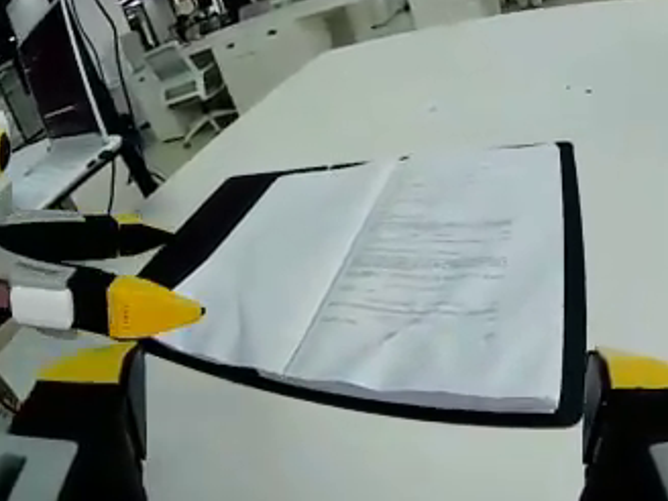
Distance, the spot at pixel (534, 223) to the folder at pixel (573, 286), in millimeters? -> 75 millimeters
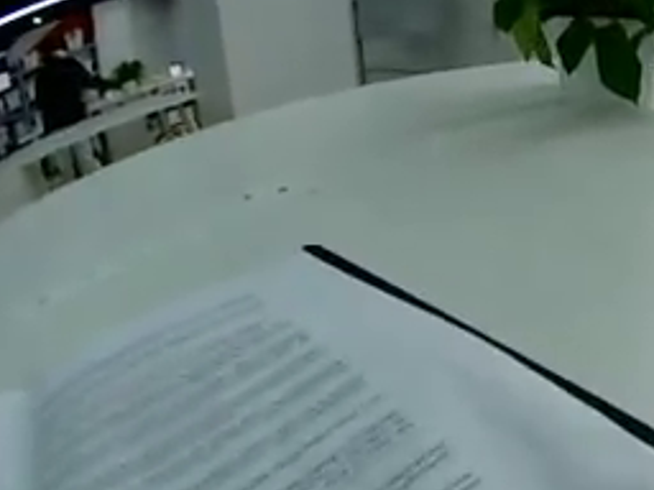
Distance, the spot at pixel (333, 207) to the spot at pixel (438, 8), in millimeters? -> 2935 millimeters
